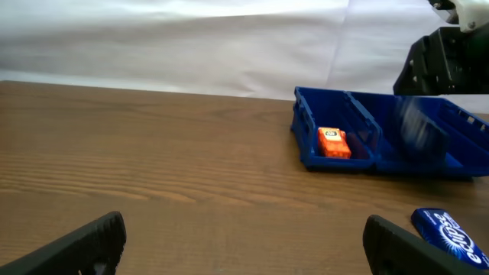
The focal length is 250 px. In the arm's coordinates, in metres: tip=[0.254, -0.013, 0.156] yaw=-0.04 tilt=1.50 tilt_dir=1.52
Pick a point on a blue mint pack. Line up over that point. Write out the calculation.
Blue mint pack: pixel (440, 230)
Where the gripper would land: below the picture
Gap right in the picture ~ 0.231 m
Gap up in the picture ~ 0.133 m
Picture right, in the arm's axes = (cos(yaw), sin(yaw)) = (cos(-0.04), sin(-0.04)) = (0.999, -0.040)
Picture up, in the arm's axes = (-sin(yaw), cos(yaw)) = (0.040, 0.999)
Move = gap right * picture right + gap up * picture up = 0.231 * (0.999, -0.040) + 0.133 * (0.040, 0.999) = (0.236, 0.124) m
Target = tip + move = (0.254, -0.013) + (0.236, 0.124) = (0.490, 0.111) m
Distance to move = sqrt(0.236**2 + 0.124**2) = 0.267 m
Lined up to begin with (within 0.02 m)? 0.267 >= 0.02, so no
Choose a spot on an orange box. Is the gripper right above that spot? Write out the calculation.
Orange box: pixel (331, 137)
Where the gripper would land: below the picture
Gap right in the picture ~ 0.138 m
Gap up in the picture ~ 0.279 m
Picture right, in the arm's axes = (cos(yaw), sin(yaw)) = (cos(-0.04), sin(-0.04)) = (0.999, -0.040)
Picture up, in the arm's axes = (-sin(yaw), cos(yaw)) = (0.040, 0.999)
Move = gap right * picture right + gap up * picture up = 0.138 * (0.999, -0.040) + 0.279 * (0.040, 0.999) = (0.149, 0.273) m
Target = tip + move = (0.254, -0.013) + (0.149, 0.273) = (0.403, 0.260) m
Distance to move = sqrt(0.149**2 + 0.273**2) = 0.311 m
Lined up (within 0.02 m)? 0.311 >= 0.02, so no
